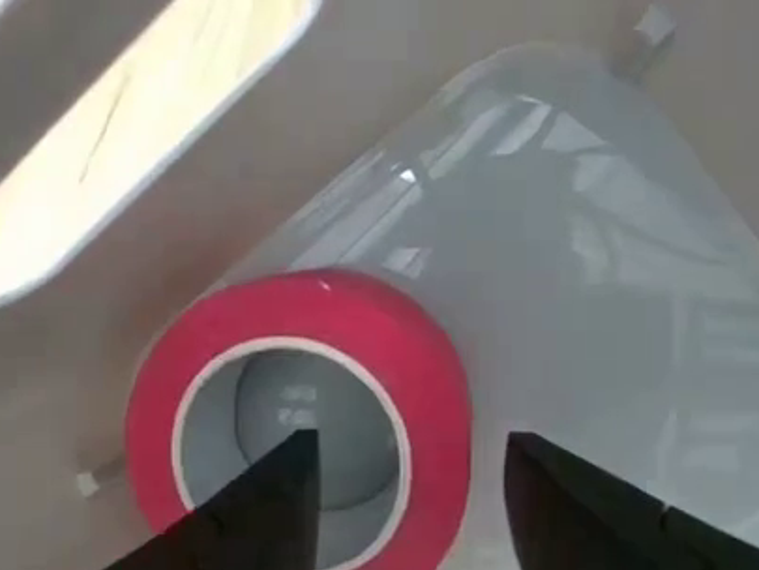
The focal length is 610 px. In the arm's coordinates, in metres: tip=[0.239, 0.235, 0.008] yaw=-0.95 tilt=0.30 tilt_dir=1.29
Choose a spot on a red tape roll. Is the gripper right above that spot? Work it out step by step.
Red tape roll: pixel (332, 310)
Where the gripper would land: (407, 449)
Offset right in the image ≈ -0.011 m
Offset up in the image ≈ 0.025 m
Image right, in the arm's axes = (cos(yaw), sin(yaw)) = (cos(-0.95), sin(-0.95)) = (0.582, -0.813)
Image up, in the arm's axes = (-sin(yaw), cos(yaw)) = (0.813, 0.582)
Move = offset right * image right + offset up * image up = -0.011 * (0.582, -0.813) + 0.025 * (0.813, 0.582) = (0.014, 0.023) m
New position = tip + move = (0.239, 0.235) + (0.014, 0.023) = (0.253, 0.258) m
Length of the move = sqrt(0.014^2 + 0.023^2) = 0.027 m
Lined up (within 0.02 m)? 0.027 >= 0.02, so no
